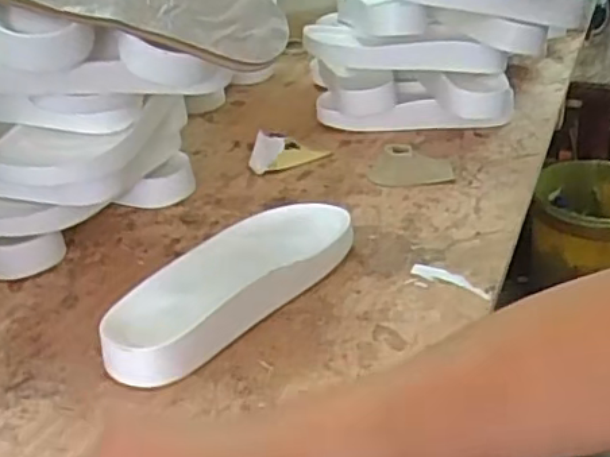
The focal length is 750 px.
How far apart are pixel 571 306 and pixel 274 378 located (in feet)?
0.727

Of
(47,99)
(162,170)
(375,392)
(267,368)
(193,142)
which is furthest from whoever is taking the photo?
(193,142)

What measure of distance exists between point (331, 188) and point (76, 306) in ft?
0.928

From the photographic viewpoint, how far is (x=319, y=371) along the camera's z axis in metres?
0.532

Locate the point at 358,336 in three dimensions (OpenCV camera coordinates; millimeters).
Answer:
(40, 81, 564)

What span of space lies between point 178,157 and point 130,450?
0.515 m

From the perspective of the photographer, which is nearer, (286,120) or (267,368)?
(267,368)

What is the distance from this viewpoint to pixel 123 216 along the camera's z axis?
29.40 inches

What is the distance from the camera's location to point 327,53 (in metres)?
0.838

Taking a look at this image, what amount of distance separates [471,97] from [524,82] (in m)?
0.217

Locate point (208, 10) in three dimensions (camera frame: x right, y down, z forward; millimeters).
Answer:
(-74, -168, 576)

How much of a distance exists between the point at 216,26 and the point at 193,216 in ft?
0.741

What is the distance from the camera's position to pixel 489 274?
0.624 m

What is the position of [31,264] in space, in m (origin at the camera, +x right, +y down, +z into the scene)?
(-0.238, 0.032, 0.663)

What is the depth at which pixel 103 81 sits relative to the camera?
1.899ft

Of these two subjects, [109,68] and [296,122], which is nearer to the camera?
[109,68]

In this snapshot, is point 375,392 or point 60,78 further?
point 60,78

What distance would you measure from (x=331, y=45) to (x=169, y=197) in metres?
0.250

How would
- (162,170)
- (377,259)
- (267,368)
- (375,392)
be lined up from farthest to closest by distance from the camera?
1. (162,170)
2. (377,259)
3. (267,368)
4. (375,392)

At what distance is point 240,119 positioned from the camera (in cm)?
94.1

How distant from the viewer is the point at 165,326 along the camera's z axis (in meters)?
0.556

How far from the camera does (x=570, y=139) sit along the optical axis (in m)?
1.705

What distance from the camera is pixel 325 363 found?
54.1 centimetres
